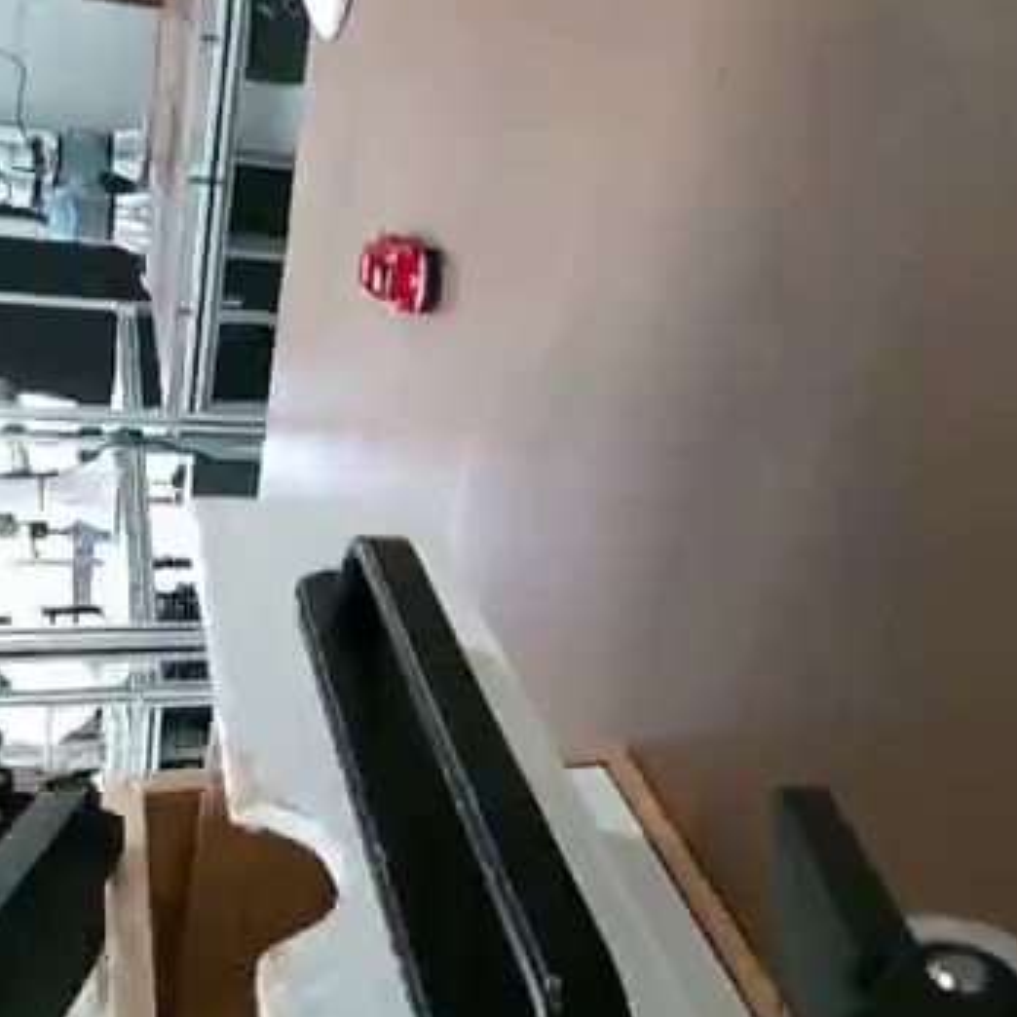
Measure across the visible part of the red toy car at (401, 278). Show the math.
Real span ≈ 5.4 cm
Edges: (401, 235), (401, 311)
Apparent span = 311 − 235 = 76 px
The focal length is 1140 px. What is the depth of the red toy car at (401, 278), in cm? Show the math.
Distance = focal length × real span / apparent span = 1140 × 5.4 / 76 = 81.0 cm
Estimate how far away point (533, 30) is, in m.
0.624
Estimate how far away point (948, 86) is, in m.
0.317
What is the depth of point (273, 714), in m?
0.268
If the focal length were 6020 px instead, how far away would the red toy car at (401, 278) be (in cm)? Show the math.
Distance = focal length × real span / apparent span = 6020 × 5.4 / 76 = 427.7 cm
